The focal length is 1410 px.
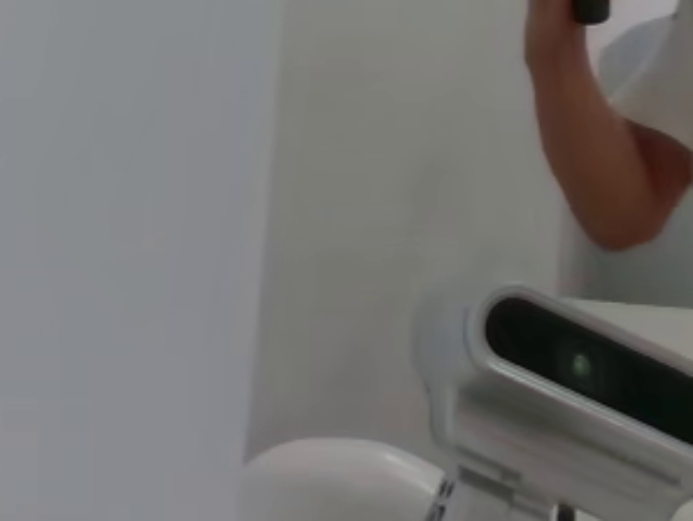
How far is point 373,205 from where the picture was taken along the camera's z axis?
157.2 centimetres

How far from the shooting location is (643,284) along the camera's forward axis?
173.3cm

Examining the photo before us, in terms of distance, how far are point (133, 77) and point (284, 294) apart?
0.80m

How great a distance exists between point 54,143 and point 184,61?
8.5cm

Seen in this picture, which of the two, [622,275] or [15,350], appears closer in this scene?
[15,350]

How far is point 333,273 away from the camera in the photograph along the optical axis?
61.64 inches

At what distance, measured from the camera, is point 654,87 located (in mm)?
1102

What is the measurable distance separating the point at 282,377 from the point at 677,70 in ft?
2.07

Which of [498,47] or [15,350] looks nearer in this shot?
[15,350]

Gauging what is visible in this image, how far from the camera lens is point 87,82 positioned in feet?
2.53

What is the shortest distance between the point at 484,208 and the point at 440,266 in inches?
3.25

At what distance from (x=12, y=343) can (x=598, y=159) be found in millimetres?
464

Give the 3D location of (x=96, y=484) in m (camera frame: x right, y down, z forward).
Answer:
(-0.136, 0.121, 0.774)

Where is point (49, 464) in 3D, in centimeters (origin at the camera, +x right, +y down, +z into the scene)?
(-16.0, 11.0, 77.0)

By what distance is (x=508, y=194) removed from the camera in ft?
5.25

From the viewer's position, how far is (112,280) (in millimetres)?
774

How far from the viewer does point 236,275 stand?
78.3 cm

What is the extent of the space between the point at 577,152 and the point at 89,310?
1.344ft

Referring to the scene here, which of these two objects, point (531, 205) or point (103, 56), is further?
point (531, 205)

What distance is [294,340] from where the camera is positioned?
1561mm

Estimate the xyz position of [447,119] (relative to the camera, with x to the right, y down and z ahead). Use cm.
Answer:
(11.3, -15.8, 158.3)
